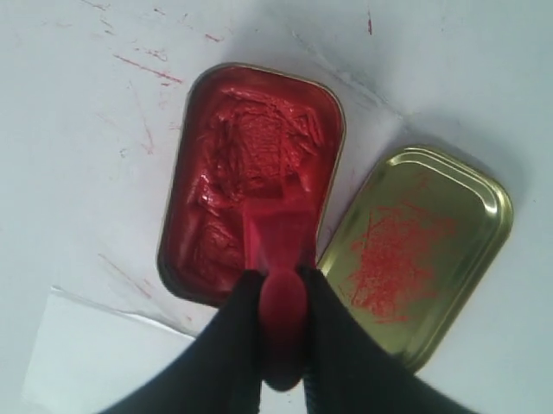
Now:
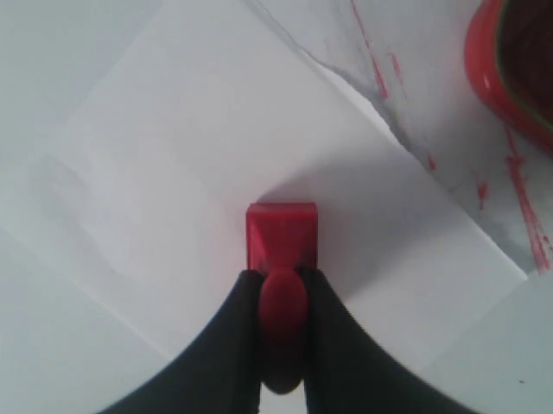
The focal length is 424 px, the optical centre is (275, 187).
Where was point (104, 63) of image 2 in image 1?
[38, 337]
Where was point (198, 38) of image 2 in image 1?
[71, 312]
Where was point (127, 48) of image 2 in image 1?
[44, 328]
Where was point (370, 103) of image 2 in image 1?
[154, 309]
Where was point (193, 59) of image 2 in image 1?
[73, 321]
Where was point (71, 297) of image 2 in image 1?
out of view
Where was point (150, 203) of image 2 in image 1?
[82, 387]
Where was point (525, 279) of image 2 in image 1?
hidden
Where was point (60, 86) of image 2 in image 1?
[25, 354]
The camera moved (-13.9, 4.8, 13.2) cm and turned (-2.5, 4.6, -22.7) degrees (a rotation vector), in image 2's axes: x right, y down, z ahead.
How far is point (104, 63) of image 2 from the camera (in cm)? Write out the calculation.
Match in image 1: (38, 337)
Lens distortion: small
Corrected for the turn = (38, 337) rotated by (2.5, -4.6, 22.7) degrees = (-44, 211)
Parallax in x = -44 - 104 = -148 px
Pixels from centre = -44 - 275 = -319 px
Depth = (focal length × move right - pixels from centre × move ahead) / parallax = (424 × (-13.9) - (-319) × 13.2) / (-148) = (-5893.6 - (-4210.8)) / (-148) = -1682.8 / (-148) = 11.4 cm
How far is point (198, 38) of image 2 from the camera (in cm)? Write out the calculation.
Match in image 1: (71, 312)
Lens distortion: small
Corrected for the turn = (71, 312) rotated by (2.5, -4.6, 22.7) degrees = (-1, 200)
Parallax in x = -1 - 198 = -199 px
Pixels from centre = -1 - 275 = -276 px
Depth = (focal length × move right - pixels from centre × move ahead) / parallax = (424 × (-13.9) - (-276) × 13.2) / (-199) = (-5893.6 - (-3643.2)) / (-199) = -2250.4 / (-199) = 11.3 cm
